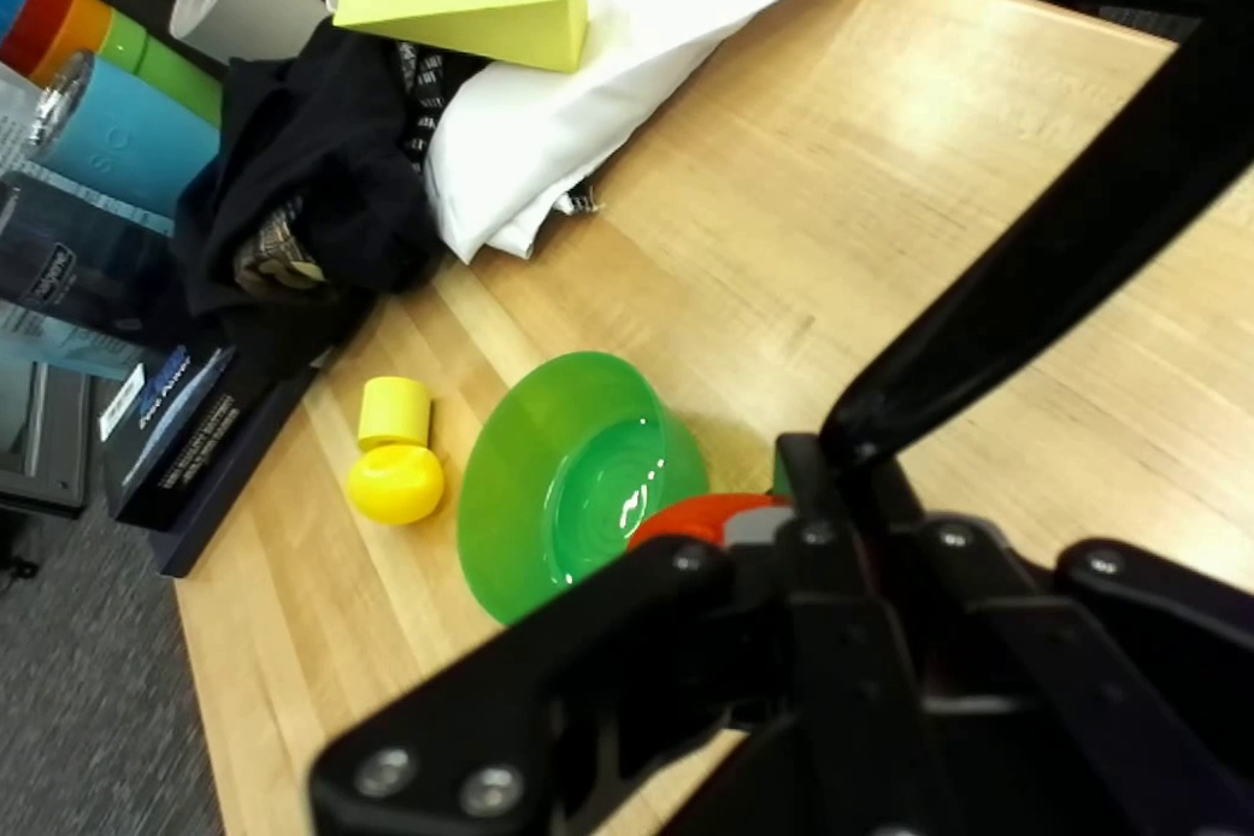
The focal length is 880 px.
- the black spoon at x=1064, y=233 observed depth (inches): 4
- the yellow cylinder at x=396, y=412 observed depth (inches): 19
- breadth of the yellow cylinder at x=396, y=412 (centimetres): 4
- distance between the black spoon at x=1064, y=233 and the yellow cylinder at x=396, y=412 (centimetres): 44
